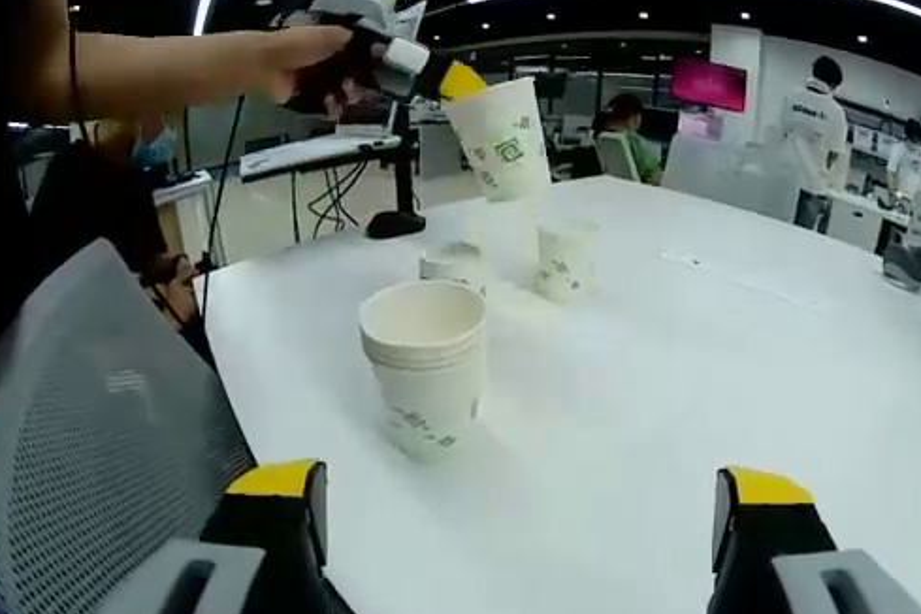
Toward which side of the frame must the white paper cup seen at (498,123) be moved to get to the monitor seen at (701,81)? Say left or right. right
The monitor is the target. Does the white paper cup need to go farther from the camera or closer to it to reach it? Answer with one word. farther
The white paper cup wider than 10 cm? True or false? false
